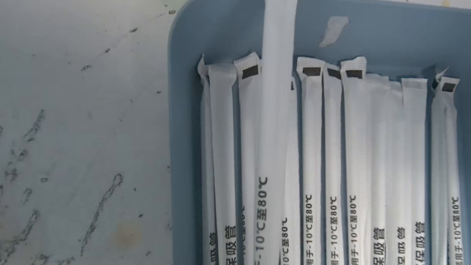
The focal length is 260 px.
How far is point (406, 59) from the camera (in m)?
0.14
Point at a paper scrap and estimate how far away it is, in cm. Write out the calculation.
Location: (334, 30)
Opposite edges: (321, 47), (342, 16)
Size in the image = sqrt((342 - 321)^2 + (47 - 16)^2) = 37 px
Actual size: about 1.7 cm
Distance from the camera = focal length * actual size / size in the image = 260 * 1.7 / 37 = 11.9 cm
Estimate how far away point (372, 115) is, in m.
0.14
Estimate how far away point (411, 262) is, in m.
0.14
